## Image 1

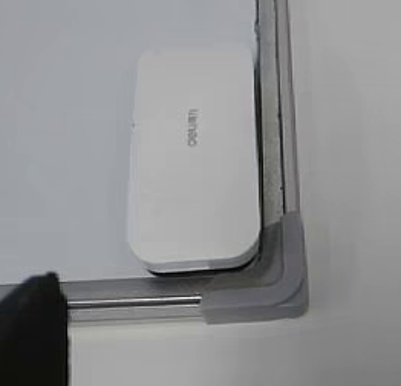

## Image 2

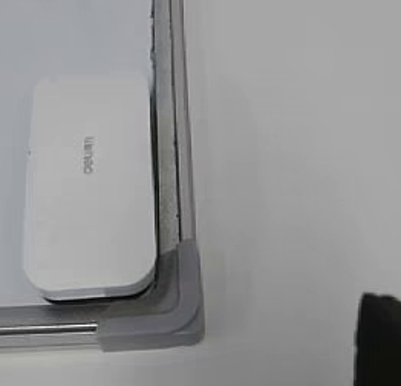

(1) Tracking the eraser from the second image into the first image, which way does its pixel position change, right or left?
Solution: Right.
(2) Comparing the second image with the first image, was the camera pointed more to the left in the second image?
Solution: No.
